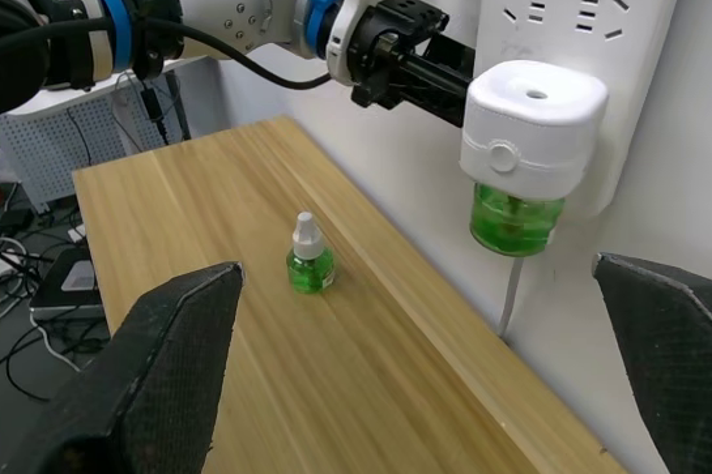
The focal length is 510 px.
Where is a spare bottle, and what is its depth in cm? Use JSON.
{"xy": [308, 260], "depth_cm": 44.6}
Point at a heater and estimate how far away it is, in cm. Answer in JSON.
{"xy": [534, 126], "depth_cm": 21.5}
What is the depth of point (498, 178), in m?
0.24
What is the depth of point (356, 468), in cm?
34.7
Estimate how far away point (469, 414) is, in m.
0.38
